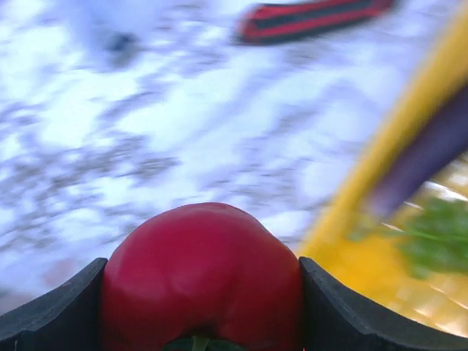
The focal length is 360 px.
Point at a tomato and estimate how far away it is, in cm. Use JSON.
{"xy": [200, 286], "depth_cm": 10.1}
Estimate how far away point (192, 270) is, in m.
0.102
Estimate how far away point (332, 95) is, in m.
0.353
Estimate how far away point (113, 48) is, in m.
0.411
